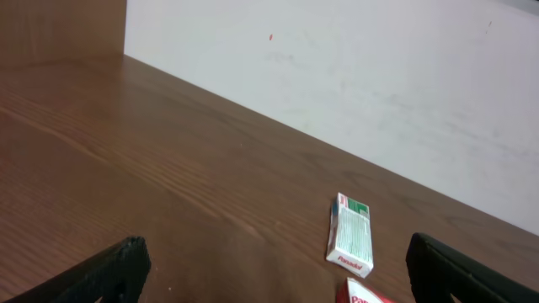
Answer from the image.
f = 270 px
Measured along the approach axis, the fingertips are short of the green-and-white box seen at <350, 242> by 17.4 cm.
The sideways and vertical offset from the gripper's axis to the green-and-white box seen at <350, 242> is 9.5 cm right and 16.8 cm down.
